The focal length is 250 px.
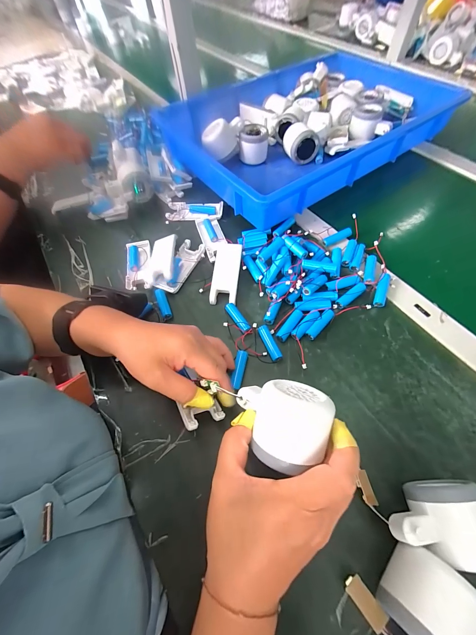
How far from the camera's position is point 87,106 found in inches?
29.49

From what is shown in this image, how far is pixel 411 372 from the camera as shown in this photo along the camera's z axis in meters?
0.314

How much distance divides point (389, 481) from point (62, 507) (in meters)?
0.304

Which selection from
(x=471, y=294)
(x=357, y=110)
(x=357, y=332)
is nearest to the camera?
(x=357, y=332)

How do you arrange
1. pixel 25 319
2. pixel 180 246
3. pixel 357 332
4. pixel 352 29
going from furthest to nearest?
pixel 352 29 → pixel 180 246 → pixel 357 332 → pixel 25 319

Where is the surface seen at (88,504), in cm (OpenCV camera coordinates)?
(-12.6, 15.7, 21.3)

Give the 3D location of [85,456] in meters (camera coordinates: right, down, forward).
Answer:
(-0.146, 0.133, 0.242)

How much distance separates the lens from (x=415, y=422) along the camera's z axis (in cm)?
28.8

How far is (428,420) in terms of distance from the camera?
28.9cm

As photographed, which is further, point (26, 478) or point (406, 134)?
point (406, 134)

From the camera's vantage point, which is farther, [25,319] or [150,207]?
[150,207]

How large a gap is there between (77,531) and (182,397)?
0.129m

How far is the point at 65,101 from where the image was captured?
0.784 m

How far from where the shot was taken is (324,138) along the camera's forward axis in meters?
0.506

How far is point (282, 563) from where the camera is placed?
0.165 meters

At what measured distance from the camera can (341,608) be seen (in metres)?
0.218

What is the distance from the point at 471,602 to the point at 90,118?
3.551 ft

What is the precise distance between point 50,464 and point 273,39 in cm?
162.4

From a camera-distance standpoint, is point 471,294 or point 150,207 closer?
point 150,207

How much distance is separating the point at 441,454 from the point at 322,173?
39.3cm

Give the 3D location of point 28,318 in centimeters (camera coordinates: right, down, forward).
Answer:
(-23.3, 0.1, 28.1)

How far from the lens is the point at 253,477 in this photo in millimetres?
186

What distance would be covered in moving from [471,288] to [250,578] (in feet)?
2.793
